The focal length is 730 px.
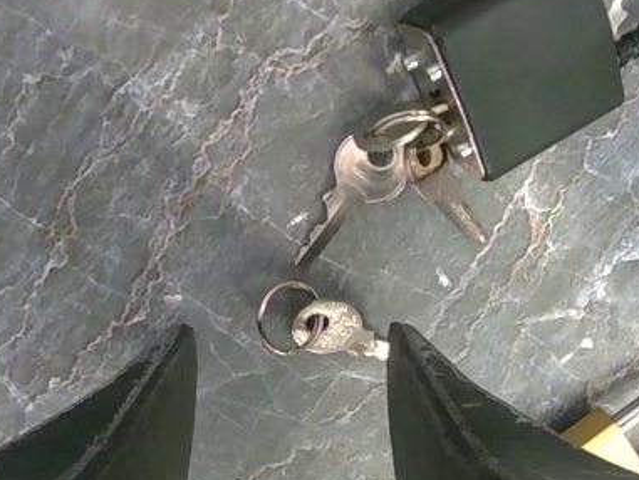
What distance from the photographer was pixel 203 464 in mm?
162

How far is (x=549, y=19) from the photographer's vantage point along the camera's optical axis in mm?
125

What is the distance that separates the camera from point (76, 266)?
14.0cm

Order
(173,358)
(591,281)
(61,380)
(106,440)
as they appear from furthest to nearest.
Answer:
(591,281), (61,380), (173,358), (106,440)

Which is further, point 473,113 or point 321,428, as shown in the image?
point 321,428

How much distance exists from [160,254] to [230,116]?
3.1 centimetres

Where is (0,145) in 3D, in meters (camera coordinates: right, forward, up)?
(-0.058, 0.129, 0.017)

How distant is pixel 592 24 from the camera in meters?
0.128

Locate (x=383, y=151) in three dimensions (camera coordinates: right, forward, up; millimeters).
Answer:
(12, 142, 17)

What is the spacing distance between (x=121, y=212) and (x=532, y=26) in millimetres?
82

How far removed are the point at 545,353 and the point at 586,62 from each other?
73mm

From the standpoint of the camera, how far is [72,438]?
8.6cm

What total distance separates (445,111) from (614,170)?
50 mm

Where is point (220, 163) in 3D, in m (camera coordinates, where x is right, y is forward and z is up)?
(-0.019, 0.140, 0.015)

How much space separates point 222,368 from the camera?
15.5 centimetres

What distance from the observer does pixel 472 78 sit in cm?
12.5

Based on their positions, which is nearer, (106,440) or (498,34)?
(106,440)

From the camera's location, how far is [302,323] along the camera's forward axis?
0.153 meters

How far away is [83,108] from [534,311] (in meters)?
0.108

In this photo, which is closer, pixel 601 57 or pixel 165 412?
pixel 165 412

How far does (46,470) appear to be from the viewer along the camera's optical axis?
0.251 ft

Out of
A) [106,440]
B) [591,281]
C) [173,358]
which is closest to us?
[106,440]

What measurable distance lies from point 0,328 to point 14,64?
0.051 meters
